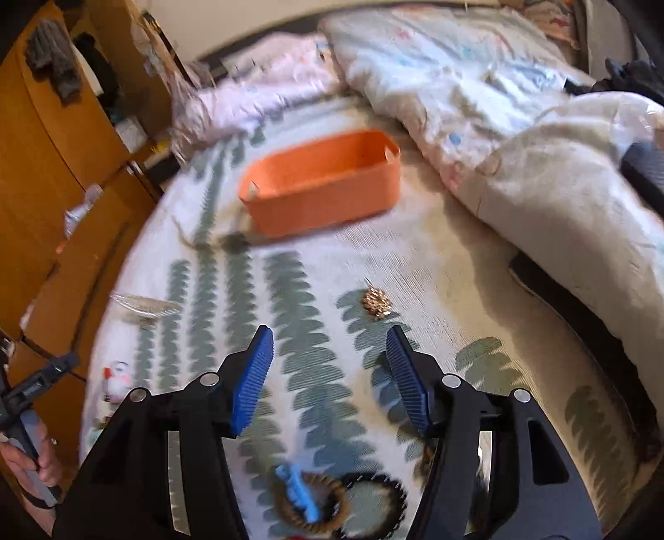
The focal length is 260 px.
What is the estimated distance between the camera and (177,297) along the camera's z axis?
0.334 meters

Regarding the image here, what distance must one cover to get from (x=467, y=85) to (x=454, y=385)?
0.440m

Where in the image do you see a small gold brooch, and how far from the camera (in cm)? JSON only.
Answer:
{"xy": [376, 303], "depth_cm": 22.1}

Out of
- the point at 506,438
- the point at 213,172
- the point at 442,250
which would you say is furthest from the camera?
the point at 213,172

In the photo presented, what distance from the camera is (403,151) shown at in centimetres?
37.5

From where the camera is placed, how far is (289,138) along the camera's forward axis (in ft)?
1.858

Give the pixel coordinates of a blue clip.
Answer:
(298, 495)

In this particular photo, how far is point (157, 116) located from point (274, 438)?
1.921 metres

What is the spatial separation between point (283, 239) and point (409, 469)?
0.285 metres

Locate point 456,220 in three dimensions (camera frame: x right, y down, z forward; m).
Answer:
(0.142, -0.051, 0.257)

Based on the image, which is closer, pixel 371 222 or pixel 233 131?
pixel 371 222

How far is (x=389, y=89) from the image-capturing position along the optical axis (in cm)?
45.8

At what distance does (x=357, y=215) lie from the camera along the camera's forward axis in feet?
0.956

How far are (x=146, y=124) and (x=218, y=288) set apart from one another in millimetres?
1801

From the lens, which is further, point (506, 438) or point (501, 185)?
point (501, 185)

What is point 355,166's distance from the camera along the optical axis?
0.374 metres

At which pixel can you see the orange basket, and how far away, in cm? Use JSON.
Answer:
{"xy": [323, 190], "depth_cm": 25.6}

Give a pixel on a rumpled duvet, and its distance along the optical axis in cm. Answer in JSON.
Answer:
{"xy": [499, 125], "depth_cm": 23.8}

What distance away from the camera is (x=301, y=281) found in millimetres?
261

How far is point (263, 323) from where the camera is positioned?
9.35 inches

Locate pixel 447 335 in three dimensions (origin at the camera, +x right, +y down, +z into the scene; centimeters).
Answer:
(9.6, 5.5, 18.6)
